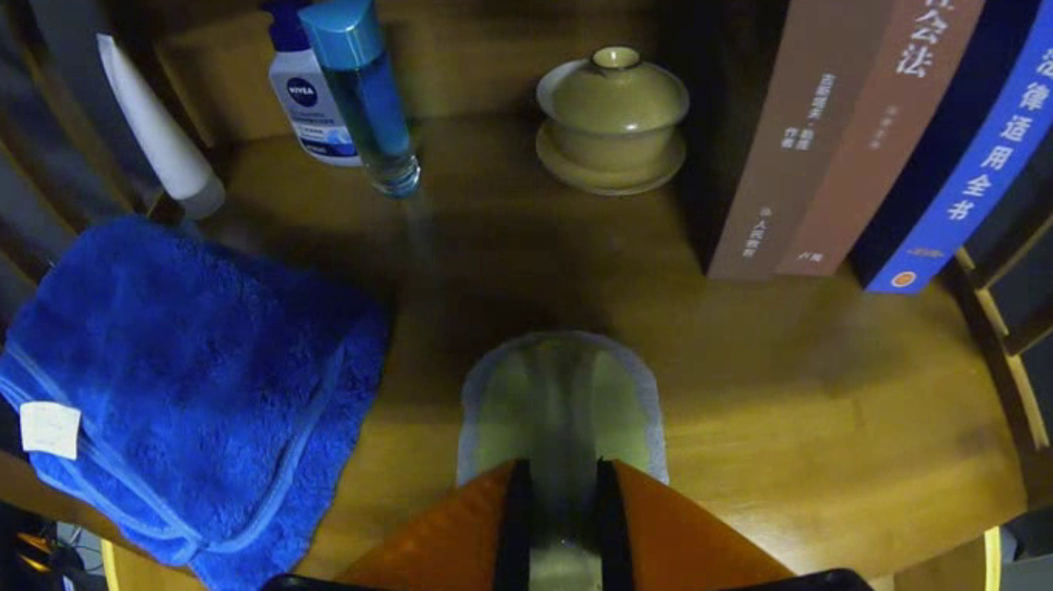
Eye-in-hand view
<question>Which has the lower depth value, the blue towel or the small pot?
A: the small pot B: the blue towel</question>
<answer>B: the blue towel</answer>
<question>Tell me if the small pot is wider than 20 centimetres.
A: Yes B: No</question>
<answer>B: No</answer>
<question>Now find how far the white tube at (175, 158) is from the blue towel at (209, 351).
A: 11.4 centimetres B: 28.8 centimetres C: 7.2 centimetres D: 18.1 centimetres</question>
<answer>D: 18.1 centimetres</answer>
<question>I'd like the distance from the camera to the white tube.
A: 15.1 centimetres B: 24.6 centimetres C: 65.1 centimetres D: 40.0 centimetres</question>
<answer>B: 24.6 centimetres</answer>
